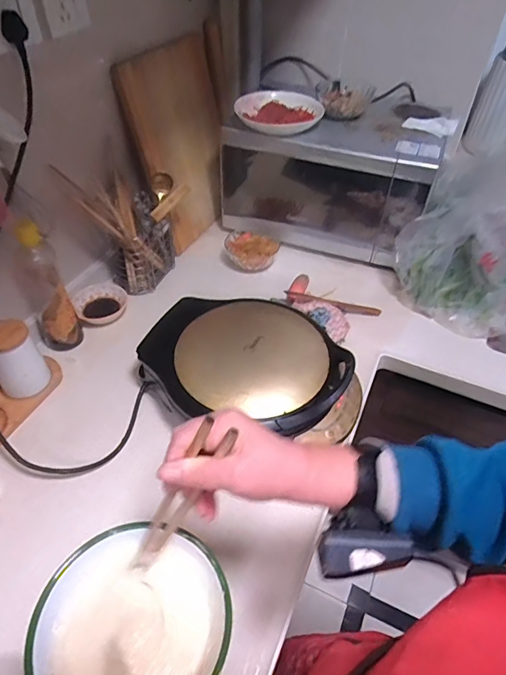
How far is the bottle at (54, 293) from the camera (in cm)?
74.3
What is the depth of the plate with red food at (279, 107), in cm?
90.2
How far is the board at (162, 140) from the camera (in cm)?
97.4
